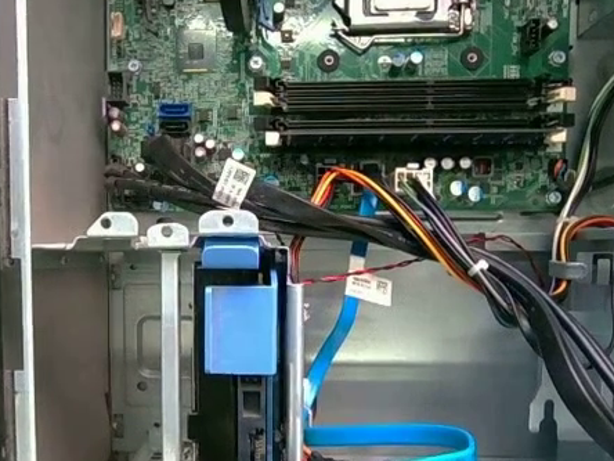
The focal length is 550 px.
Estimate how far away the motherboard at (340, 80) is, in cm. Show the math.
Real size ≈ 23.8 cm
Edges: (108, 80), (569, 80)
Size in the image = 569 - 108 = 461 px
Distance = focal length · real size / size in the image = 550 · 23.8 / 461 = 28.4 cm
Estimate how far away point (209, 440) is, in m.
0.169
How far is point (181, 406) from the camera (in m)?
0.170
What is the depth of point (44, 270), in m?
0.226
